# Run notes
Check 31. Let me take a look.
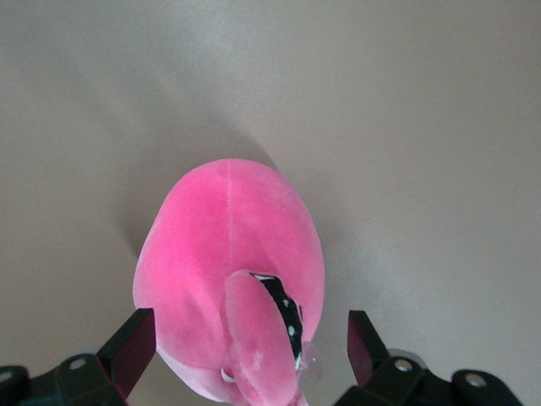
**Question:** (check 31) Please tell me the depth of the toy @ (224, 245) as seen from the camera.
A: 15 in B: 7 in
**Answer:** B

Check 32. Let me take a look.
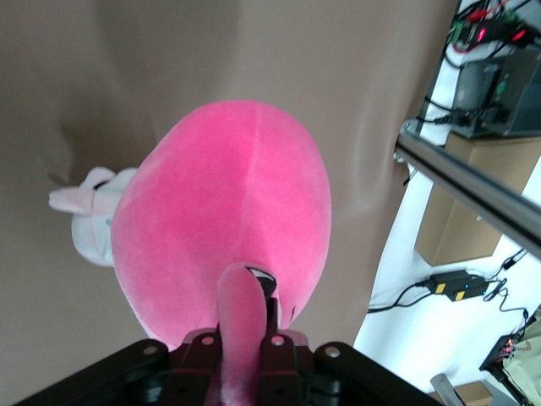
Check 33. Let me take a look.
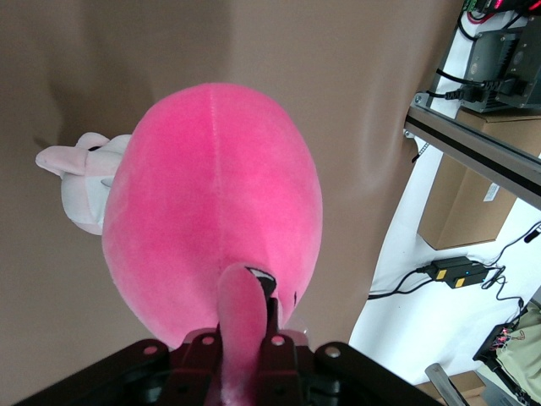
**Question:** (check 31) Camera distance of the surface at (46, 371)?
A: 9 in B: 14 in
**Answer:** B

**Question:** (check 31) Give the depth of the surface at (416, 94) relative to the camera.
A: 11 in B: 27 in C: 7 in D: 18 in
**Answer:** A

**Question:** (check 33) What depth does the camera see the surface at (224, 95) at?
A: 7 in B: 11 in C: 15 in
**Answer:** A

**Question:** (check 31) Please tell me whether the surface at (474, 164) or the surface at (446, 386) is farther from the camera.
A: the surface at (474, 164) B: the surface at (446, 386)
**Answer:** A

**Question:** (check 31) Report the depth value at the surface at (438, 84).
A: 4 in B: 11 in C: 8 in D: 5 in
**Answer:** B

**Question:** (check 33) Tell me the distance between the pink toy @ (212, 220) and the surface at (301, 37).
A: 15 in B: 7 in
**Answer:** A

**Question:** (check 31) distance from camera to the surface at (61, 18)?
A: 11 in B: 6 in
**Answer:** A

